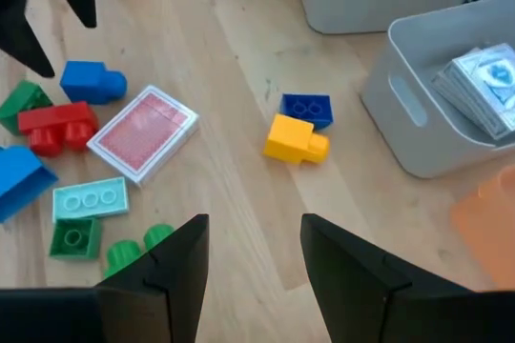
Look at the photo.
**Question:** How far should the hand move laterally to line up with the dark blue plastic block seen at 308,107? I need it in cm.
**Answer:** 7.3 centimetres right

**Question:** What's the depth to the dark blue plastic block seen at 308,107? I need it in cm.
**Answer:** 30.9 centimetres

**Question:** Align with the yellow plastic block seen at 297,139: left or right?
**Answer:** Right

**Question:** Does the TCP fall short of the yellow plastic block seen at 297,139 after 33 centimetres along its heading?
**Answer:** No

